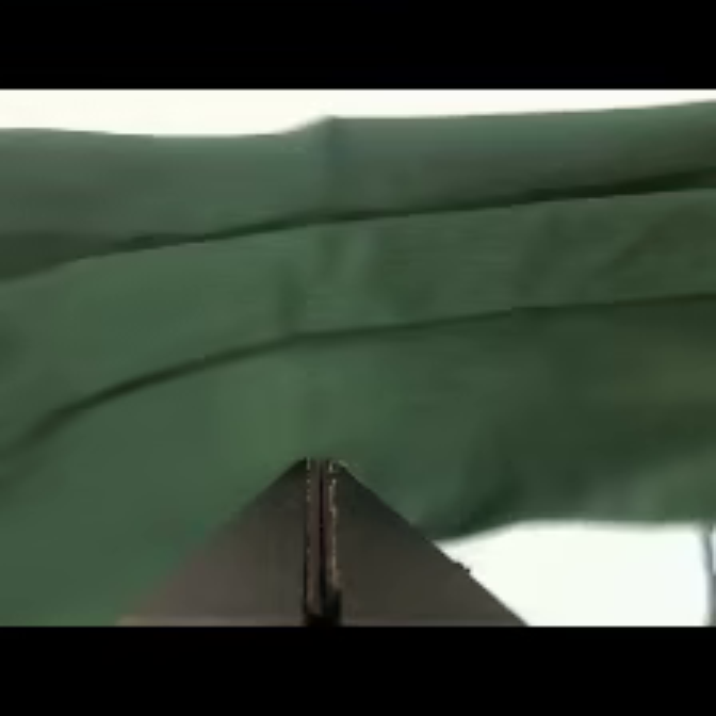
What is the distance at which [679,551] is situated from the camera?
0.533 m

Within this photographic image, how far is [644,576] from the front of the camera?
50.3 cm

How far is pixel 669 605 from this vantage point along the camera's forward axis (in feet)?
1.746

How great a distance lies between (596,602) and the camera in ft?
1.528
